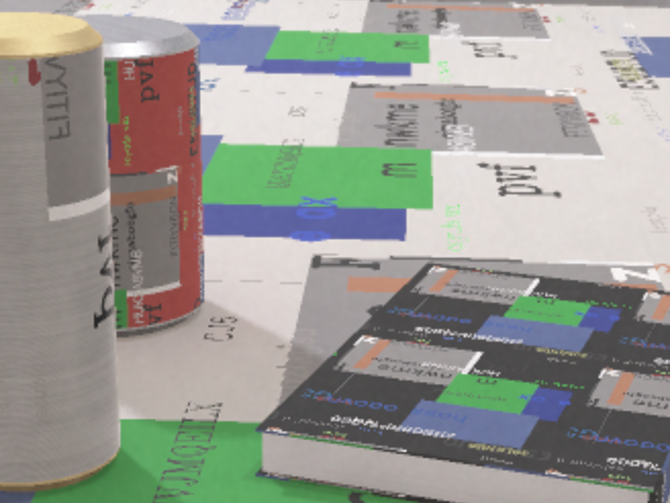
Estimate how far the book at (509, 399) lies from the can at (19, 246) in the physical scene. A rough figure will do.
6 in
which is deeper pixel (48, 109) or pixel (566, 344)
pixel (566, 344)
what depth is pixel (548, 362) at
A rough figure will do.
21 in
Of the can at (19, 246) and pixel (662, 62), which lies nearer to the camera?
the can at (19, 246)
